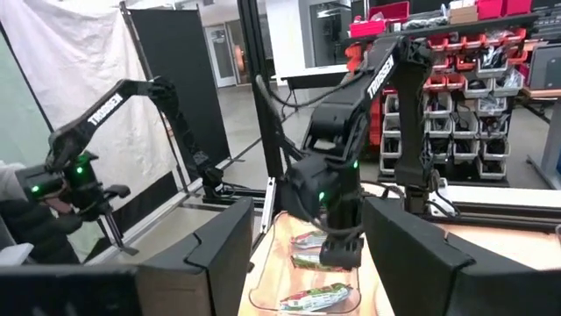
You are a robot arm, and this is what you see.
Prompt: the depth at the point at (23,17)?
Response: Somewhere near 168.5 cm.

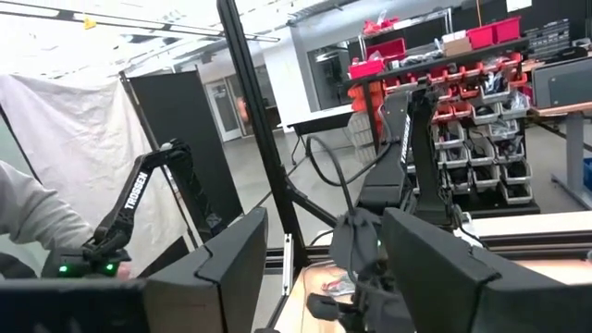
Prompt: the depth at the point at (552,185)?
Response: Somewhere near 241.4 cm.

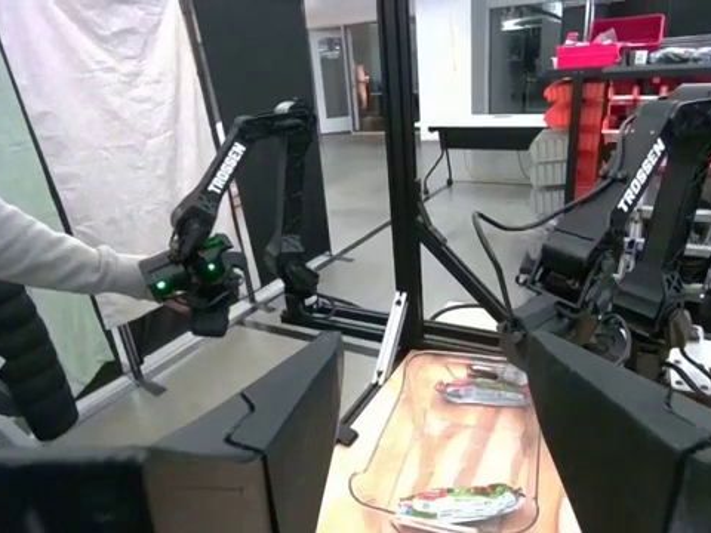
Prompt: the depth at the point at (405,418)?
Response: Somewhere near 66.3 cm.

